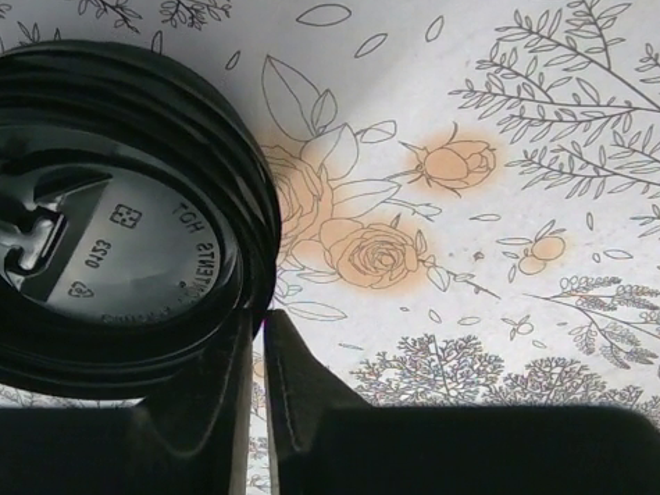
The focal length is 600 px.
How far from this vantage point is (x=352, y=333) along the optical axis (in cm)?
21.3

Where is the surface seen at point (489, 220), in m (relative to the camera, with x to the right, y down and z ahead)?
(0.046, -0.008, 0.181)

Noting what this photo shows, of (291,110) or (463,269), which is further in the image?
(463,269)

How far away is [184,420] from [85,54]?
0.09 m

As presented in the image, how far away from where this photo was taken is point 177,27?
0.453 feet

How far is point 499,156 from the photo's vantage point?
6.56 inches

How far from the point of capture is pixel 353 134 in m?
0.16

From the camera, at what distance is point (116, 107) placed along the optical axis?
0.413ft

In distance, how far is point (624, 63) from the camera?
15.1cm

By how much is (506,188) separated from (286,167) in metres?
0.06

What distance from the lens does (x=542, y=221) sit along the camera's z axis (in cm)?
18.3

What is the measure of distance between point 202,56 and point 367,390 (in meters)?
0.14

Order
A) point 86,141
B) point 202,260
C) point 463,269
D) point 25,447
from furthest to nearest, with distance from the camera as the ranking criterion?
point 463,269
point 202,260
point 86,141
point 25,447

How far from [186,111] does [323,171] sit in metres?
0.05

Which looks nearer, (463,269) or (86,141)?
(86,141)

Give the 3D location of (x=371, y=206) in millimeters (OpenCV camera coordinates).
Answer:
(12, -12, 176)

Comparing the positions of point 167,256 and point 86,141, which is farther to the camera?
point 167,256

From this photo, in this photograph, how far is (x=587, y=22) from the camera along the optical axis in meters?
0.14

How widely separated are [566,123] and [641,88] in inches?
0.72

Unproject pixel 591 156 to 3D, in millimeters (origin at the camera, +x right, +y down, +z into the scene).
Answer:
(70, -25, 168)

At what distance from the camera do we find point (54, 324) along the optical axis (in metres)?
0.17

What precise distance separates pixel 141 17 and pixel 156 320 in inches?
3.21

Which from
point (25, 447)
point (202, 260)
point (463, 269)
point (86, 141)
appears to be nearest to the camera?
point (25, 447)
